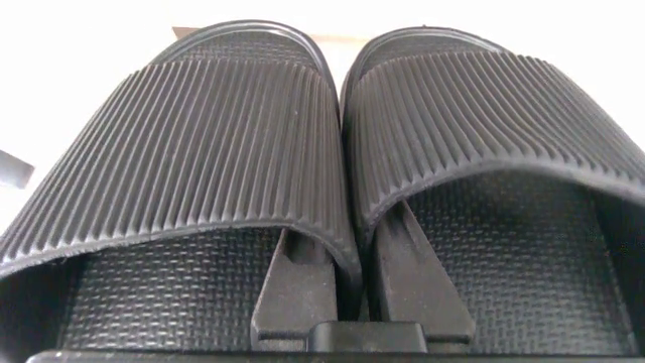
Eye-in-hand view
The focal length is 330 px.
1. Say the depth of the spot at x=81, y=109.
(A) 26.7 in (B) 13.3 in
B
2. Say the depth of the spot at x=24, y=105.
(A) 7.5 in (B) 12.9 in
B
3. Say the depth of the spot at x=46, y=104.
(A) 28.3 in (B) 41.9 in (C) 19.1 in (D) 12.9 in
D
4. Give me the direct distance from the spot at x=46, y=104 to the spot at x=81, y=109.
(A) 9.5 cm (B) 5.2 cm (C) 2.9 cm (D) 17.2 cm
C
